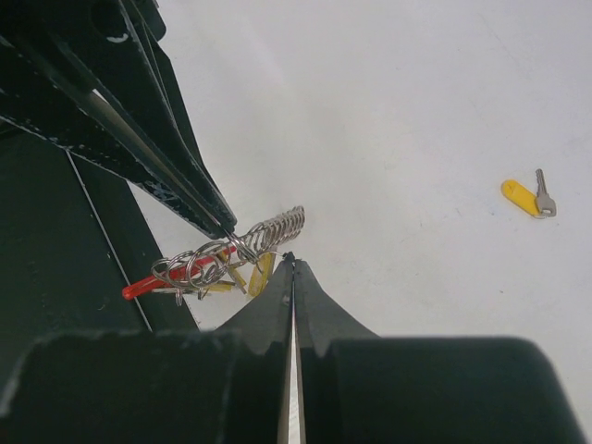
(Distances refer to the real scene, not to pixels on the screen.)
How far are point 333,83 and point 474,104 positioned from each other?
158 mm

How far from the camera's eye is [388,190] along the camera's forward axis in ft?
1.162

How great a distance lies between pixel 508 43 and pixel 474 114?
0.113 meters

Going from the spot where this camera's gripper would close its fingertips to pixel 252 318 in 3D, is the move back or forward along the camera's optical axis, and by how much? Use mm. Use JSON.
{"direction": "back", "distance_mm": 61}

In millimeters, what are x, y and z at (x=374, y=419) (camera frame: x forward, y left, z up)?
(29, -6, -16)

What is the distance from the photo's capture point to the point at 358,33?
399 mm

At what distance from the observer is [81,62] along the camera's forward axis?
0.092 meters

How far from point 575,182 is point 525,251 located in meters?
0.105

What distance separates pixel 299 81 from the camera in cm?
37.4

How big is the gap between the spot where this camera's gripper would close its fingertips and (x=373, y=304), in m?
0.194

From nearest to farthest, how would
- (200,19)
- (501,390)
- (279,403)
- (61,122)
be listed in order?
(501,390) → (279,403) → (61,122) → (200,19)

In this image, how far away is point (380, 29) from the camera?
15.92 inches

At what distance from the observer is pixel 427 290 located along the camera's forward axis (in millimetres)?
332

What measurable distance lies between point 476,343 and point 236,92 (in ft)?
1.208

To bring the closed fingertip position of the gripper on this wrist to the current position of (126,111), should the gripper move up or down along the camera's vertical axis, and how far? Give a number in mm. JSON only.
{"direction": "up", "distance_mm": 51}

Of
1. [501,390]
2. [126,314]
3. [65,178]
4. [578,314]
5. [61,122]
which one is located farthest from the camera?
[578,314]

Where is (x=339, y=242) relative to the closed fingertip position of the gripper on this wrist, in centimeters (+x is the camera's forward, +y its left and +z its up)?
(18.4, -4.0, 0.3)

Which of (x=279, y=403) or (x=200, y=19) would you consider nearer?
(x=279, y=403)

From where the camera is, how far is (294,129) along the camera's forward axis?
0.359 meters

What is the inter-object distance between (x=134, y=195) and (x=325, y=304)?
0.910 ft

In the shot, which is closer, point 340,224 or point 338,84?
point 340,224

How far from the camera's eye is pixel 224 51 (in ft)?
1.223

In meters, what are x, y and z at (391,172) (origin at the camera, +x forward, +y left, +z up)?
(0.359, -0.094, 0.054)

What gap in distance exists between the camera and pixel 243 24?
384 millimetres

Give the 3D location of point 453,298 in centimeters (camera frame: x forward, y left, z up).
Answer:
(33.3, -14.5, -6.6)

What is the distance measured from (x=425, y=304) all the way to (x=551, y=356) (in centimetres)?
12.8

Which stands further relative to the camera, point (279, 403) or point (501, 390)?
point (279, 403)
